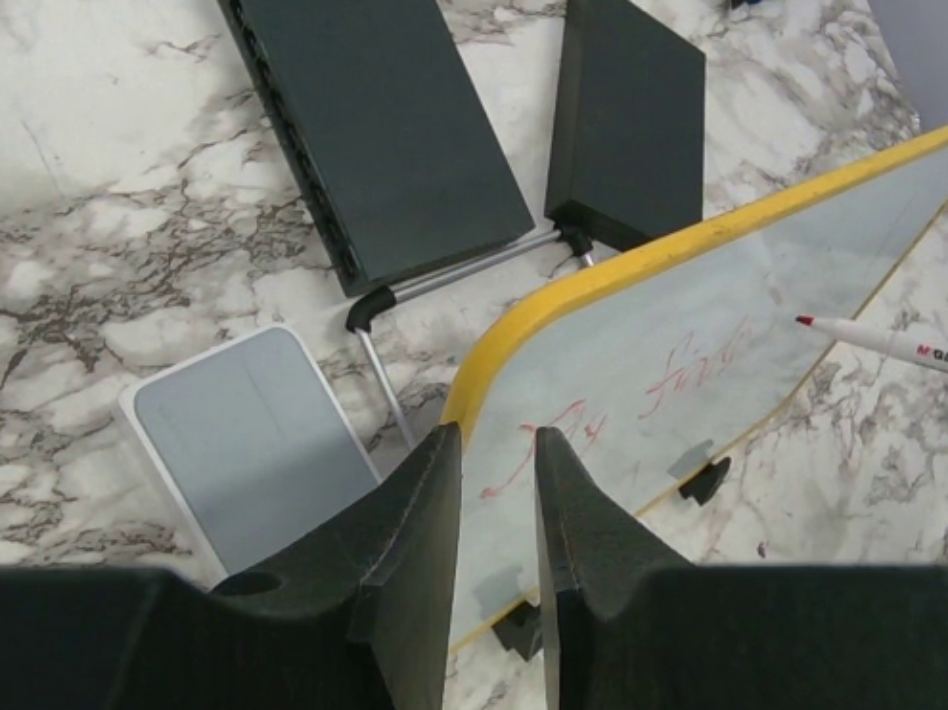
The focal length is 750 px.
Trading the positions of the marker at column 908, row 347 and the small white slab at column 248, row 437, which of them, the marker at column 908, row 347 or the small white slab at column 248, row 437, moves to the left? The marker.
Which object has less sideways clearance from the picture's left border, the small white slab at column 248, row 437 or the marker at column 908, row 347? The small white slab.
